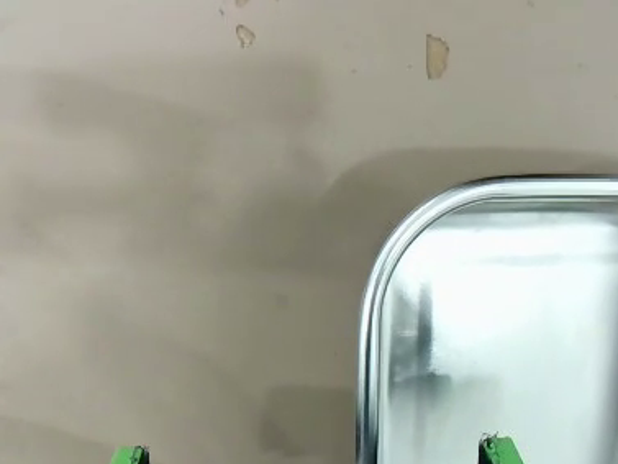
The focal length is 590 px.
> Q: distance between the point at (x=382, y=225) and the point at (x=353, y=341)?
1: 3.6 centimeters
2: 6.3 centimeters
3: 19.8 centimeters
4: 11.2 centimeters
1
> Is the point at (x=353, y=341) at less than 30 centimeters from the camera?
1: Yes
2: No
1
> In this picture, how far from the camera is the point at (x=577, y=264)?
1: 36.2 centimeters
2: 17.1 centimeters
2
> What's the camera depth reading for the point at (x=382, y=225)?
1: 16.9 centimeters
2: 25.0 centimeters
3: 37.0 centimeters
1
> Give me the range from the camera to the point at (x=27, y=215).
1: 28.4 centimeters
2: 48.4 centimeters
3: 9.7 centimeters
4: 16.6 centimeters
4
